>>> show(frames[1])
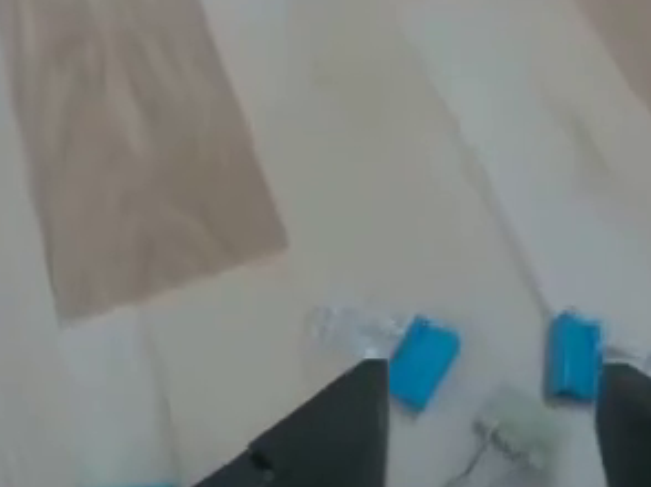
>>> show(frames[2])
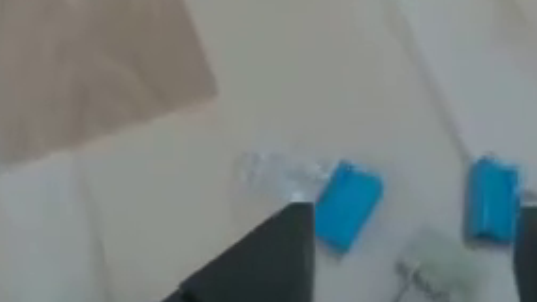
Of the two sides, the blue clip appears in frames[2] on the right.
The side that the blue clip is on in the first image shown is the right.
